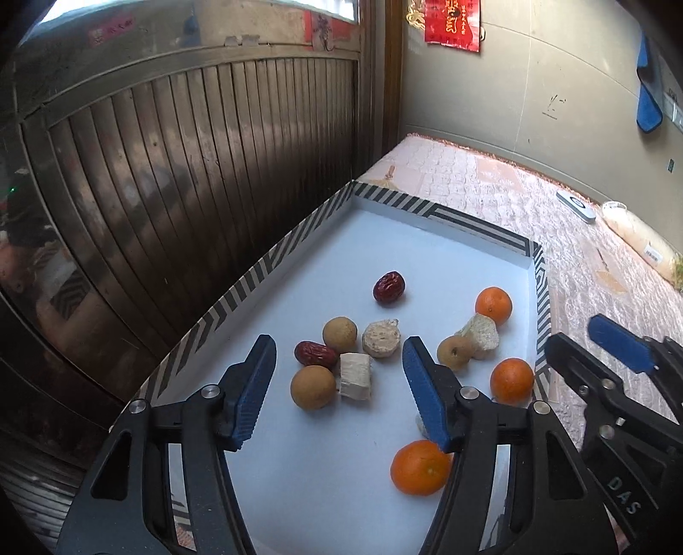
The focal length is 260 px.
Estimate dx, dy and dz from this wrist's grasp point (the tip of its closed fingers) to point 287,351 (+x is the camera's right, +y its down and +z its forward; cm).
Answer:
(-3.5, 1.6, 4.8)

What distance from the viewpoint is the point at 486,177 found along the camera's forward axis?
0.400 meters

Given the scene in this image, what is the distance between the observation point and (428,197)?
33.2 centimetres

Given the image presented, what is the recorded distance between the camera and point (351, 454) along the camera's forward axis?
0.130 meters

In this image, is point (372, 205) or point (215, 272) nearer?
point (372, 205)

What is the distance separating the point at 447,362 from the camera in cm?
15.4

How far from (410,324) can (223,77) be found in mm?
322

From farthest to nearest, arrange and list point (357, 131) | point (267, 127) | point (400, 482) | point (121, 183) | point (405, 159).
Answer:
1. point (357, 131)
2. point (405, 159)
3. point (267, 127)
4. point (121, 183)
5. point (400, 482)

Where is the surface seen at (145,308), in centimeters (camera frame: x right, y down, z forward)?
(-20.4, 3.1, 22.5)

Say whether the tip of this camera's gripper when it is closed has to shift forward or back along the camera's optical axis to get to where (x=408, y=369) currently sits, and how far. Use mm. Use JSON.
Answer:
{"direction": "back", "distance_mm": 23}

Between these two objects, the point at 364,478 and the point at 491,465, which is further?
the point at 364,478

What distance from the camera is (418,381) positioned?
94 mm

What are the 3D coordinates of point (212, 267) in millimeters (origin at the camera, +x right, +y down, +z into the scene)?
(-162, -15, 315)

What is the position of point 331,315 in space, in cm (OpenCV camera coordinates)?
(-0.5, 2.8, 20.0)

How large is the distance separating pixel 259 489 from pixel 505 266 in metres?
0.288

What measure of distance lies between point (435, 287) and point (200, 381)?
202mm

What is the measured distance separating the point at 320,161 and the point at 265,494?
51.7 cm

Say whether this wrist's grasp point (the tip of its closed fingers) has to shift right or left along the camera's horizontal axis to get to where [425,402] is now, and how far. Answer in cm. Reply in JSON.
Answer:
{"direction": "right", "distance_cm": 3.2}

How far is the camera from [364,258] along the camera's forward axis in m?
0.243

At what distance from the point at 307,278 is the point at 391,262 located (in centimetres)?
7.8

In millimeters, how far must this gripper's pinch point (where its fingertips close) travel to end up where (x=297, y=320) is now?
73

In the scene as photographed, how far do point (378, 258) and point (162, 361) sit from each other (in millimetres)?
198

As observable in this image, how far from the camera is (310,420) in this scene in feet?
0.476

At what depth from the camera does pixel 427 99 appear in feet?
2.020

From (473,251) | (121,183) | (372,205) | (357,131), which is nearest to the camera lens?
(121,183)

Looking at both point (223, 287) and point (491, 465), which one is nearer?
point (491, 465)

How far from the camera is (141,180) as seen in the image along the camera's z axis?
18.3 cm
